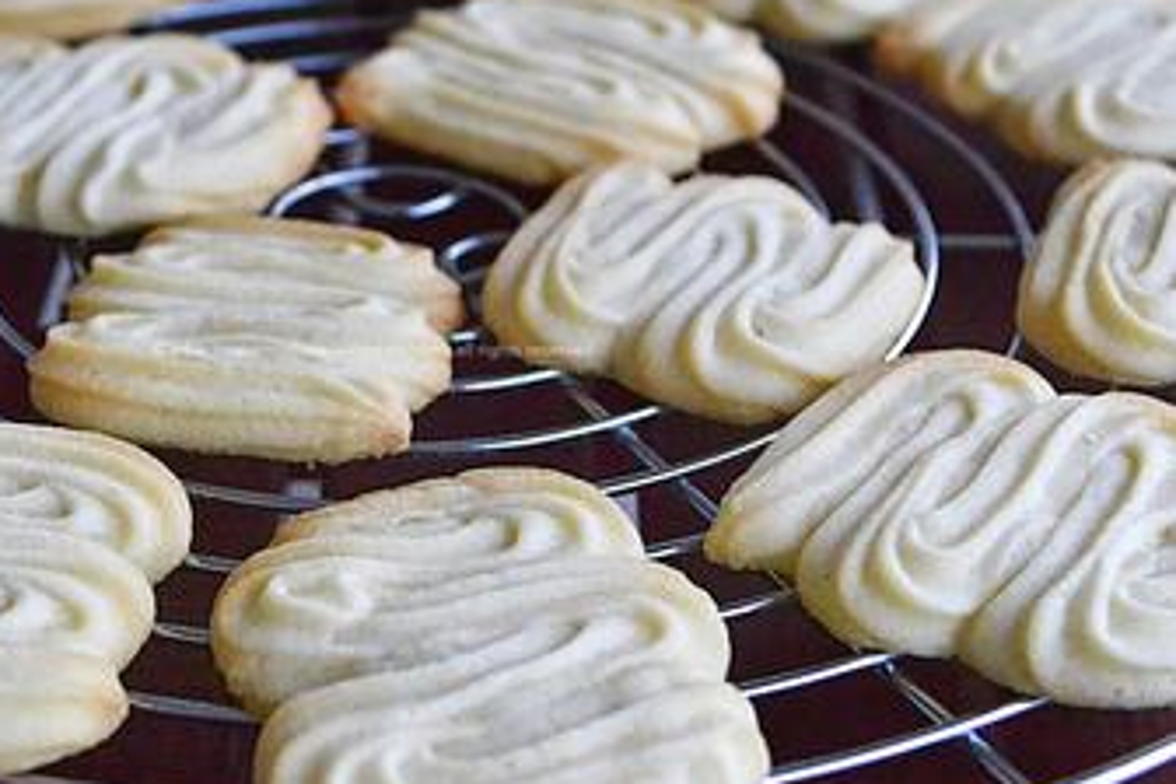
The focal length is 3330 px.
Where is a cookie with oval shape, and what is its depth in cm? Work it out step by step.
Position in the image: (481, 680)
Edge pixels: (215, 631), (761, 736)
Size in the image = √((761 - 215)² + (736 - 631)²) = 556 px
Actual size ≈ 5.6 cm
Distance from the camera = focal length × actual size / size in the image = 3330 × 5.6 / 556 = 33.5 cm
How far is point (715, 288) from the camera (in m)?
0.40
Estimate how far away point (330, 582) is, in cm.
35.1
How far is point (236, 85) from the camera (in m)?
0.45
